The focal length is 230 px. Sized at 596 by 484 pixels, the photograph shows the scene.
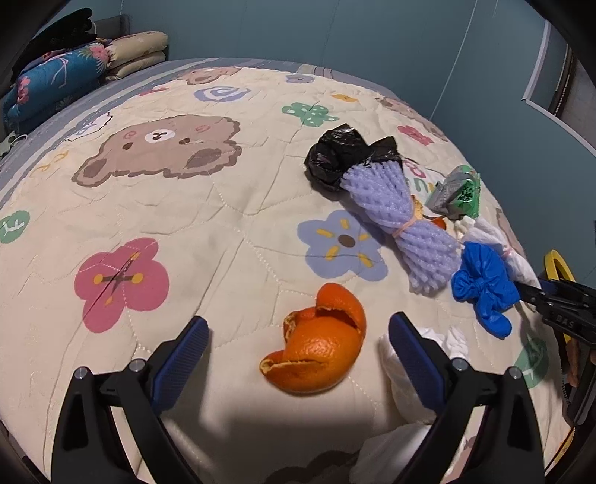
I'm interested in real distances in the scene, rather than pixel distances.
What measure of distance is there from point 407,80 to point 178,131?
1.612 m

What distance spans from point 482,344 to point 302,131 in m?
0.332

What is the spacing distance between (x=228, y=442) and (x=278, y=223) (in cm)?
15.8

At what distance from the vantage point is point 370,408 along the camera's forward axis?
104 mm

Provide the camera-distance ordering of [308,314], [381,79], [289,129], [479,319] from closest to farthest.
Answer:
[308,314]
[479,319]
[289,129]
[381,79]

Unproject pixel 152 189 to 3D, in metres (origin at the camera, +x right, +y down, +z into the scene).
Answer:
(-0.140, -0.061, 0.182)

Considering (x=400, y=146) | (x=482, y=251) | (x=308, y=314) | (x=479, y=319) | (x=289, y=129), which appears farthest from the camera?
(x=400, y=146)

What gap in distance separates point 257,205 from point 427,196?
21.0 cm

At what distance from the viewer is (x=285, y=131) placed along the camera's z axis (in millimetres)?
285

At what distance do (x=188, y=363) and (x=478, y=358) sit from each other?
0.660ft

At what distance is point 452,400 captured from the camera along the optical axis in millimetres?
47

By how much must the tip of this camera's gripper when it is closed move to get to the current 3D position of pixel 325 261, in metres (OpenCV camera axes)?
(0.021, -0.028, 0.035)

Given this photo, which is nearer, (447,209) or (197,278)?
(197,278)

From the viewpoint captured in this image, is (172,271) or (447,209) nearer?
(172,271)

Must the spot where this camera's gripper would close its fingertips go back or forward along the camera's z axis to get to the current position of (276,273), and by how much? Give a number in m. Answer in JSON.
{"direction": "forward", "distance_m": 0.022}

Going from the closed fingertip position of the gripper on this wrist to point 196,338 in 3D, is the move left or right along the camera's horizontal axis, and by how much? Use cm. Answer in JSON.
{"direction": "left", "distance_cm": 4.8}

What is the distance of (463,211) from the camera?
214 mm

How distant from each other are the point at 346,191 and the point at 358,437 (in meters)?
0.218

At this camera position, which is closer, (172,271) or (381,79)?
(172,271)

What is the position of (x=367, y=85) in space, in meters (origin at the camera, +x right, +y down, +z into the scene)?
(0.384, -0.918, 0.964)

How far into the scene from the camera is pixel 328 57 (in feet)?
3.614

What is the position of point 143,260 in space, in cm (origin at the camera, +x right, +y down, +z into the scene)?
(-10.9, 0.5, 13.4)

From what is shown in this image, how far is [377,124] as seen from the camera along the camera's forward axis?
14.49 inches

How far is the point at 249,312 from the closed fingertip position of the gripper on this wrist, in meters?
0.029

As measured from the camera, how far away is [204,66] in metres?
0.824

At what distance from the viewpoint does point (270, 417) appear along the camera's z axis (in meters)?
0.095

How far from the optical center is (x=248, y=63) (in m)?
0.933
